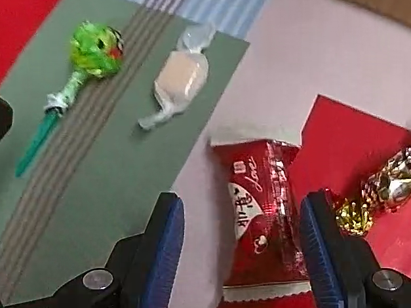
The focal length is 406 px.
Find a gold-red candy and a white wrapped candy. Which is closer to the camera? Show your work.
Gold-red candy: at (400, 178), depth ~ 12.9 cm
White wrapped candy: at (180, 77), depth ~ 16.4 cm
Depths: 12.9 < 16.4
Closer to the camera: gold-red candy
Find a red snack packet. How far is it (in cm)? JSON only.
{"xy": [262, 211], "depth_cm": 12.9}
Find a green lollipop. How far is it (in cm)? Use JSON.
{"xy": [92, 57], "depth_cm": 16.0}
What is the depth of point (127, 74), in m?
0.18
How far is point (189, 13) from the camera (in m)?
0.19
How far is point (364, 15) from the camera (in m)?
0.18
